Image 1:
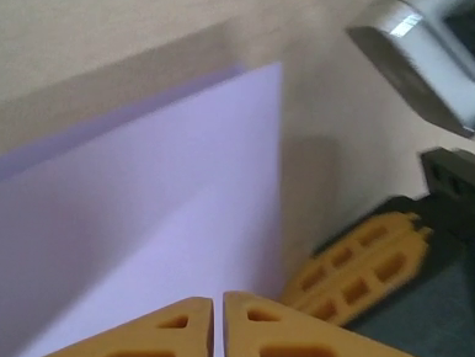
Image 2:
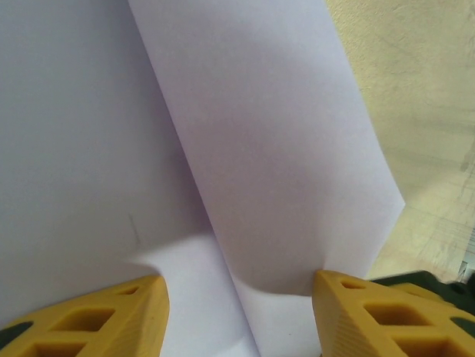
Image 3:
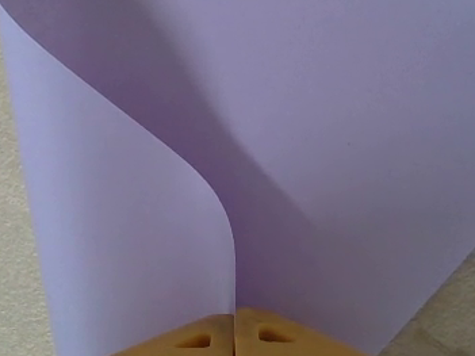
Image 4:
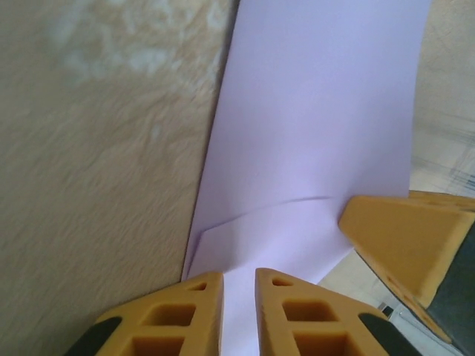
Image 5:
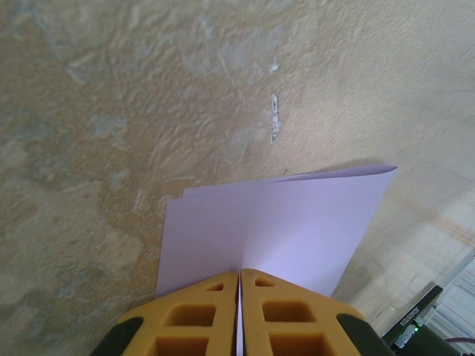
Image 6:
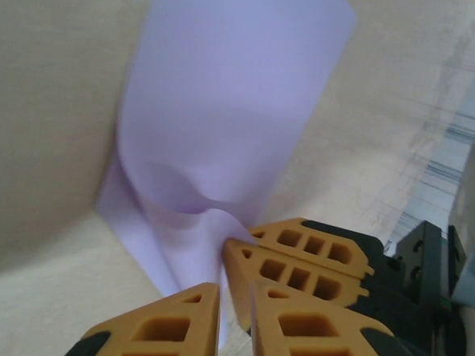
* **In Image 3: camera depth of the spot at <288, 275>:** 3.8 inches.
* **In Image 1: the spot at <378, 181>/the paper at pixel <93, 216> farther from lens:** The spot at <378, 181>.
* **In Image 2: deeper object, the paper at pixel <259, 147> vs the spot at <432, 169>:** The spot at <432, 169>.
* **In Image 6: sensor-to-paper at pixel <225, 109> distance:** 4.6 inches.
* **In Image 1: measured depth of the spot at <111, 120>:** 4.2 inches.
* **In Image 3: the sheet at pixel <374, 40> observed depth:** 3.3 inches.
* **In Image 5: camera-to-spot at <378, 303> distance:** 10.1 inches.
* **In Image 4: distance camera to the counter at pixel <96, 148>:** 2.0 inches.
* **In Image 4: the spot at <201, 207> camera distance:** 3.0 inches.
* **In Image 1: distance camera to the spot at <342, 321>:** 5.1 inches.
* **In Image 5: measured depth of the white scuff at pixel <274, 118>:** 2.7 inches.
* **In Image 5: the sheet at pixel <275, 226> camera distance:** 3.6 inches.
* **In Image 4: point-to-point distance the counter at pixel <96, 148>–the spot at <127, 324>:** 1.5 inches.
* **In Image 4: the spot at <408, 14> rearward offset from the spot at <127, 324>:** 1.8 inches.
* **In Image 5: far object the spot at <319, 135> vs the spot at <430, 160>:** The spot at <430, 160>.
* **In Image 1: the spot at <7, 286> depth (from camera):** 3.8 inches.
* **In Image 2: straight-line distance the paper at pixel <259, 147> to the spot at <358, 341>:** 2.1 inches.
